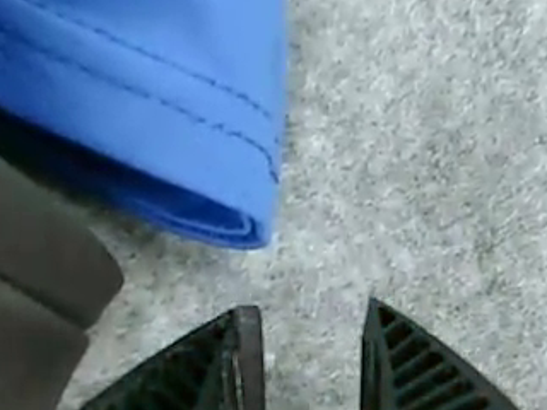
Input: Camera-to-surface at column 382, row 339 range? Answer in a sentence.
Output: Relative to the camera, the surface at column 382, row 339 sits at a depth of 119 millimeters.
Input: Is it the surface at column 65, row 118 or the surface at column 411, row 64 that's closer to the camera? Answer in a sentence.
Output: When the surface at column 65, row 118 and the surface at column 411, row 64 are compared by distance to the camera, the closer is the surface at column 65, row 118.
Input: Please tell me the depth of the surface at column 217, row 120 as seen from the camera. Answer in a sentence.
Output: Along the camera's viewing axis, the surface at column 217, row 120 is 116 millimeters out.
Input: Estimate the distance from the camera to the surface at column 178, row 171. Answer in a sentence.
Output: The camera is separated from the surface at column 178, row 171 by 115 millimeters.
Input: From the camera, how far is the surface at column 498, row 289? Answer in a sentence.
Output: The surface at column 498, row 289 appears at a camera distance of 168 millimeters.
